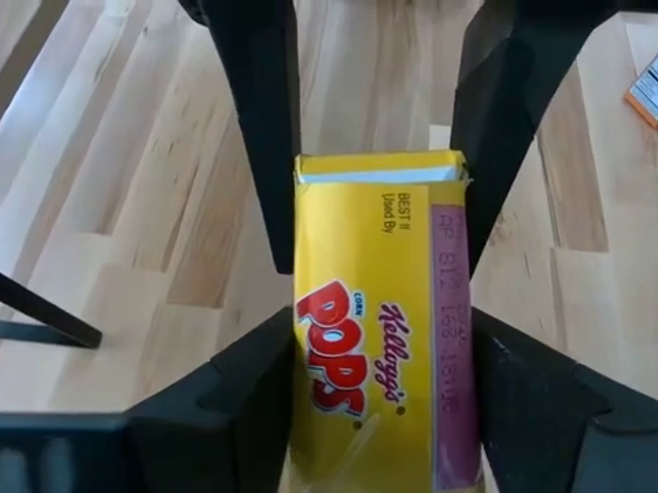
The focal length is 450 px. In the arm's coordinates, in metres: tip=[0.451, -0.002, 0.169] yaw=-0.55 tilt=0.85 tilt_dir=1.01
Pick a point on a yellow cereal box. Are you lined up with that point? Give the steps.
Yellow cereal box: at (385, 426)
Where the gripper would land if lowered straight down: (385, 327)
Error right in the image ≈ -0.002 m
Error up in the image ≈ -0.025 m
Image right, in the arm's axes = (cos(yaw), sin(yaw)) = (cos(-0.55), sin(-0.55)) = (0.853, -0.523)
Image up, in the arm's axes = (-sin(yaw), cos(yaw)) = (0.523, 0.853)
Move = error right * image right + error up * image up = -0.002 * (0.853, -0.523) + (-0.025) * (0.523, 0.853) = (-0.015, -0.020) m
New position = tip + move = (0.451, -0.002) + (-0.015, -0.020) = (0.436, -0.022) m
Length of the move = sqrt((-0.015)^2 + (-0.020)^2) = 0.025 m
Lined up (within 0.02 m)? 0.025 >= 0.02, so no
